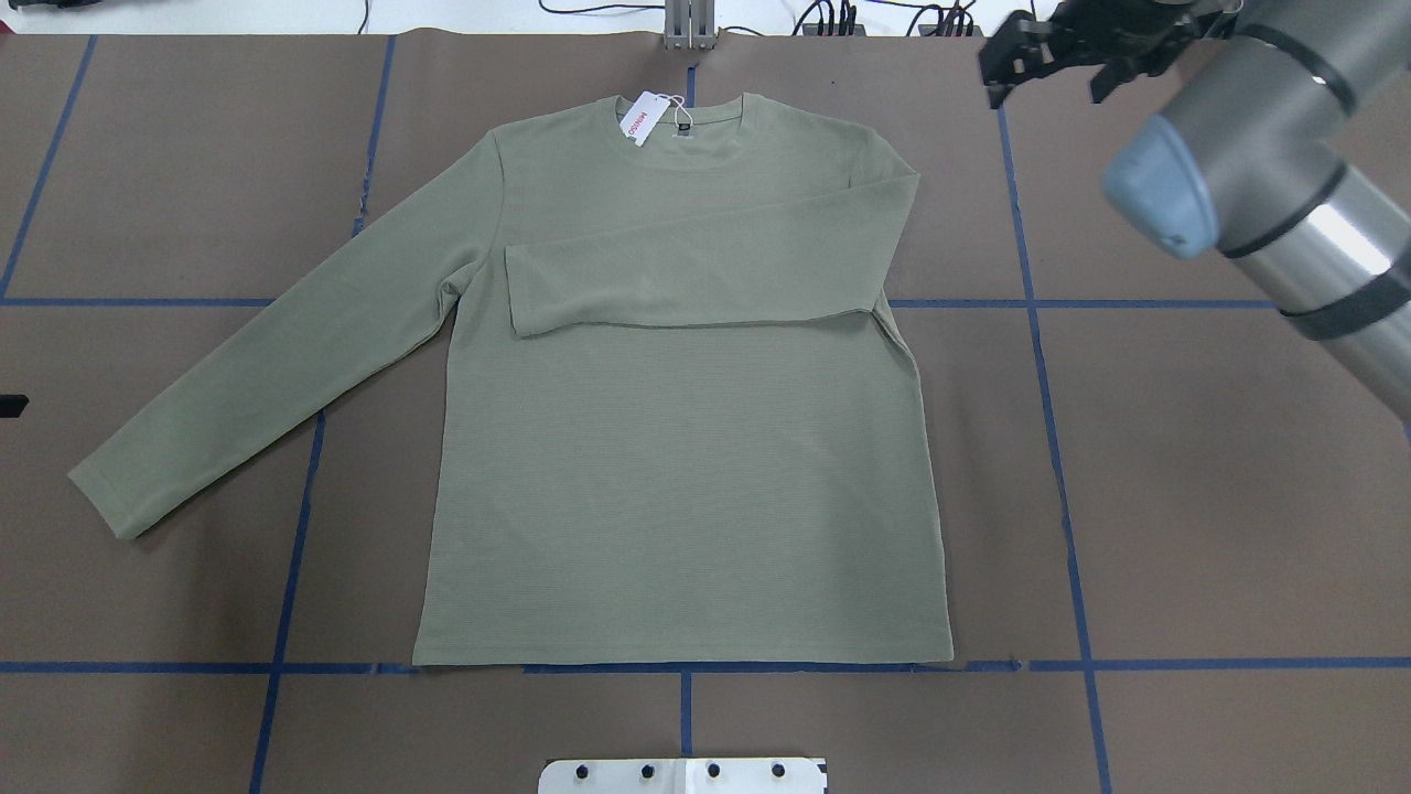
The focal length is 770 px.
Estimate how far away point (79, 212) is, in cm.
93.3
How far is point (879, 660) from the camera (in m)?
0.759
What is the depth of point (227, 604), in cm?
77.1
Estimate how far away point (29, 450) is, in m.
0.822
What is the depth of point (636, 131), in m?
0.979
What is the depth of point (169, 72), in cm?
101.8
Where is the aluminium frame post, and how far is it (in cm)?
(690, 24), 99.0 cm
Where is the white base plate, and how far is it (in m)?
(617, 775), 0.709 m
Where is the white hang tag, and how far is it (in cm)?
(646, 113), 98.4 cm
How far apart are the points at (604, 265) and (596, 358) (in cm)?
12.0
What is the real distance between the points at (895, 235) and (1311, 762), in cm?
67.0
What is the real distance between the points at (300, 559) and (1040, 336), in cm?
84.1
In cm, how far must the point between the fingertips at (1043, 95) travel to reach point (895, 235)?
26.7
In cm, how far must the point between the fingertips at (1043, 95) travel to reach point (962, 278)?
27.2
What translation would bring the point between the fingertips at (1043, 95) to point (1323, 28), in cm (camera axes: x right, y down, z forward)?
2.4, 7.3, -27.5
